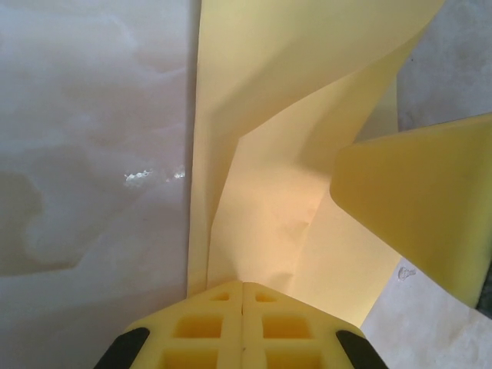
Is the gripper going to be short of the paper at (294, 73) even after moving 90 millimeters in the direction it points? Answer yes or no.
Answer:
No.
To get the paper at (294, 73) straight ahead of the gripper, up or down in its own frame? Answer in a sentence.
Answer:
For pointing at the paper at (294, 73), the required vertical shift in the gripper's frame is up.
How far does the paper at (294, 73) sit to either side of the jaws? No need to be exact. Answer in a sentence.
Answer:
Taken left-right from the claw, the paper at (294, 73) is located 17 millimeters to the right.
